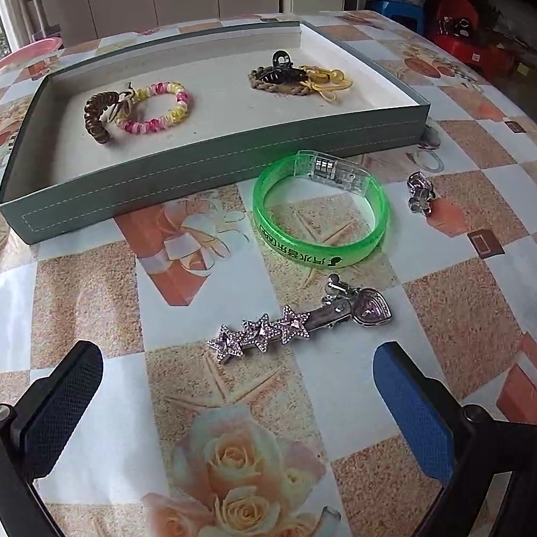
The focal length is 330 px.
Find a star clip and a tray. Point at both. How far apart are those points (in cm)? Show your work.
Star clip: at (226, 342), depth ≈ 13.4 cm
Tray: at (55, 192), depth ≈ 15.2 cm
Difference across the image ≈ 11.5 cm
Depth difference = 15.2 - 13.4 = 1.8 cm
Distance = √(difference across the image² + depth difference²) = √(11.5² + 1.8²) = 11.6 cm
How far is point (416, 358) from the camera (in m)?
0.13
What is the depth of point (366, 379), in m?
0.12
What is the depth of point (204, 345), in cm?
13.8
